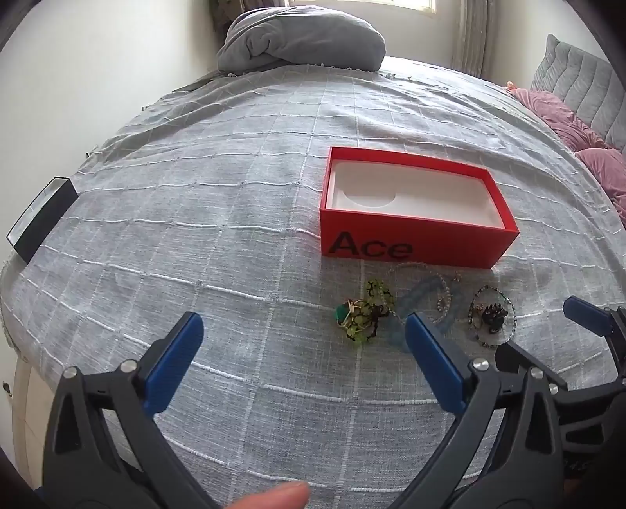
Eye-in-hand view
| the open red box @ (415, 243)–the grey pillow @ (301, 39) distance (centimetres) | 77.8 |
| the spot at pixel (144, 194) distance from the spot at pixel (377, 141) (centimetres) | 36.1 |
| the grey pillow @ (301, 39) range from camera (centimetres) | 56.8 |
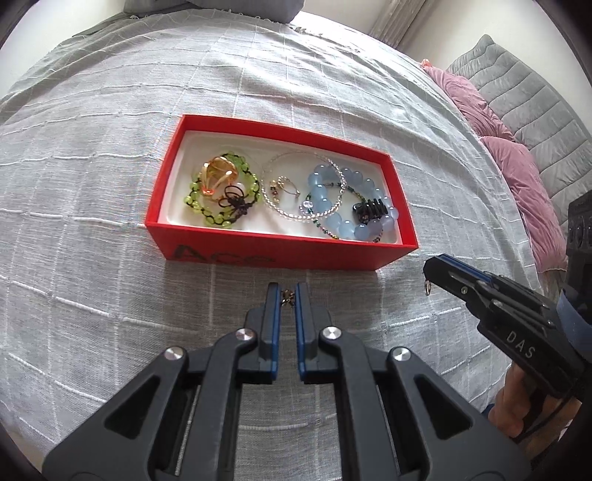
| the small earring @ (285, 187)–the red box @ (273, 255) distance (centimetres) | 4.9 |
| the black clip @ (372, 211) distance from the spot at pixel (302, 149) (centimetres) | 7.2 |
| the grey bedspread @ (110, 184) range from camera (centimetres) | 15.4 |
